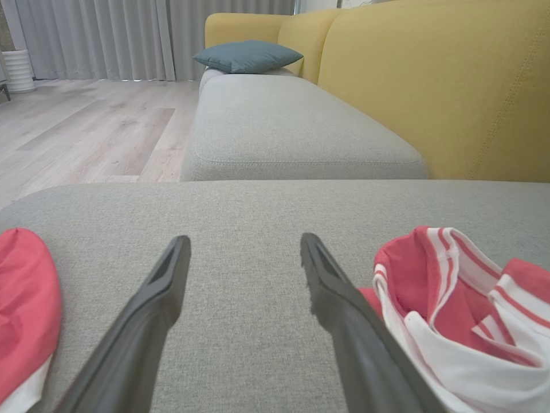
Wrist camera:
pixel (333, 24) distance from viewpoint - 54.0 in
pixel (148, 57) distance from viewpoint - 123.9 in
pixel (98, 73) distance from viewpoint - 123.1 in
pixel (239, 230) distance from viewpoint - 11.7 in
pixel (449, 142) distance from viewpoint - 26.4 in
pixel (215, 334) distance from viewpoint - 7.6 in
